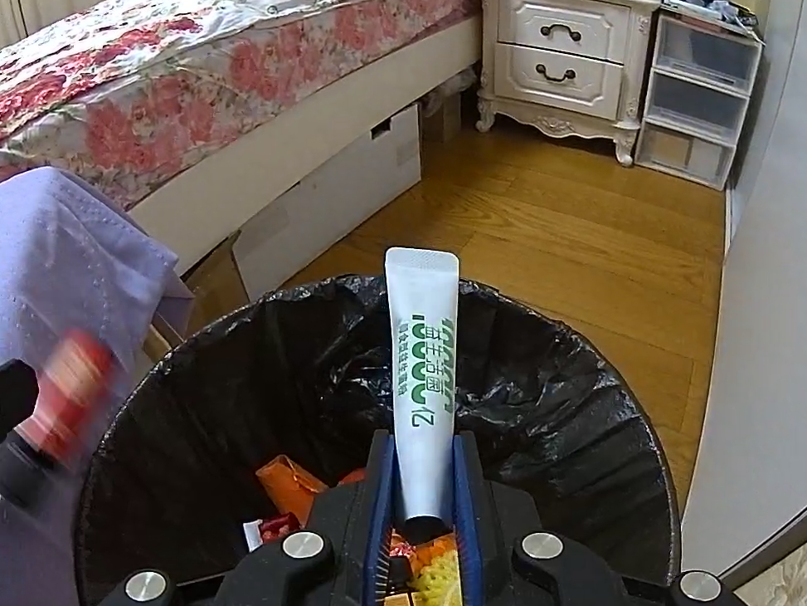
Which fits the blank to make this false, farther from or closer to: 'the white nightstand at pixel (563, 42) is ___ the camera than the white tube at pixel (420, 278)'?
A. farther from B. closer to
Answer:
B
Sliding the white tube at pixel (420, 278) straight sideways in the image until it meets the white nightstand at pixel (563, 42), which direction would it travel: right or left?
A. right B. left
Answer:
A
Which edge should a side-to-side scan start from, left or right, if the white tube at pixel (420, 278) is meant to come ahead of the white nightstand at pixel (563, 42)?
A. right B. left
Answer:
B
